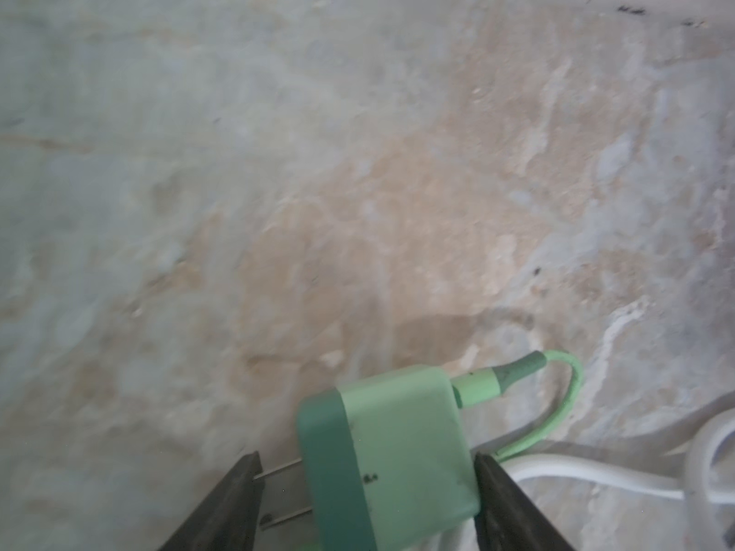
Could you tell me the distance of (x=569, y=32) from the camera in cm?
17.7

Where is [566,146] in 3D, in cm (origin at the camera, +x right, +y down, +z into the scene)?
(9.8, -5.9, 15.8)

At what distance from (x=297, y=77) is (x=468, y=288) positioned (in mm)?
108

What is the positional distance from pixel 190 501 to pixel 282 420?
0.03 m

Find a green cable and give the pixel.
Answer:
(576, 381)

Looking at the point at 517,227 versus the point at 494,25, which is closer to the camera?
the point at 517,227

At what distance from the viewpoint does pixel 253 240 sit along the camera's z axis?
11.3cm

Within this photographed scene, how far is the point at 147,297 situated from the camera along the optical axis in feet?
0.33

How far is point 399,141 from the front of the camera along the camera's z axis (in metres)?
0.14

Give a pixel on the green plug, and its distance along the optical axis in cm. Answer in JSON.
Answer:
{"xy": [395, 443], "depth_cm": 7.7}

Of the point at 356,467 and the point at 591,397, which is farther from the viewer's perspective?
the point at 591,397

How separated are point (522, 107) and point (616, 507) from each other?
169mm

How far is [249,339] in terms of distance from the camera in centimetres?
10.5

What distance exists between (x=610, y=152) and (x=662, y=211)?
39 millimetres

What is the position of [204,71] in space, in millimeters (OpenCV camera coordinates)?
(-63, -73, 122)

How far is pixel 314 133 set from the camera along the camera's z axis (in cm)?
12.7

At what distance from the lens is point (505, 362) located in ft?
0.41

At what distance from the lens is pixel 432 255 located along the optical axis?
12.8 centimetres

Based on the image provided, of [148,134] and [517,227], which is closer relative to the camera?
[148,134]
